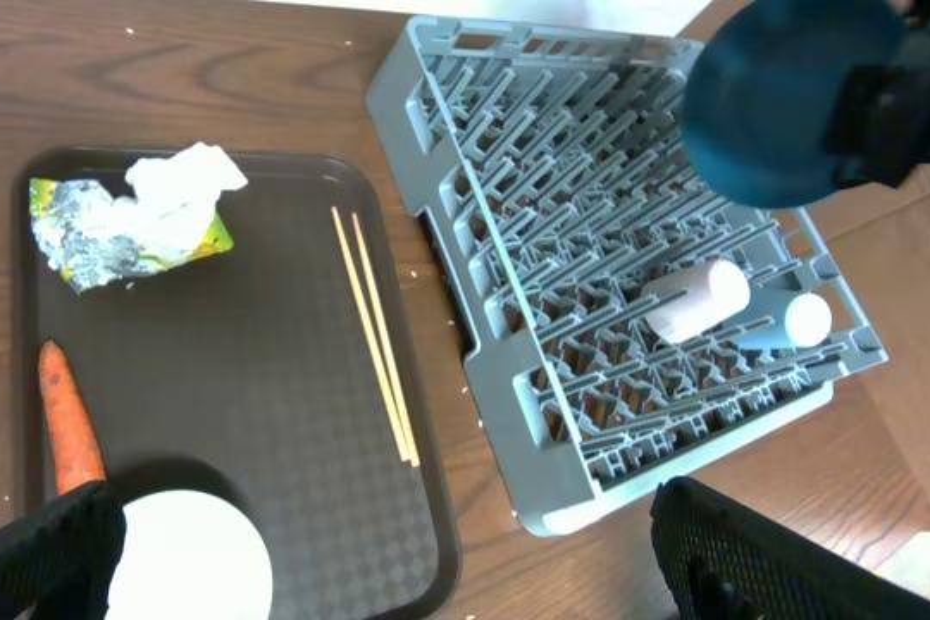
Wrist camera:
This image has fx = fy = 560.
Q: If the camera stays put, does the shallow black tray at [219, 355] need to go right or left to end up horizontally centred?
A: right
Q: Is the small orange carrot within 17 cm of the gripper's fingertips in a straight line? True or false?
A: false
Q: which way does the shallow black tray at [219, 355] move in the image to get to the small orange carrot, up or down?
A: down
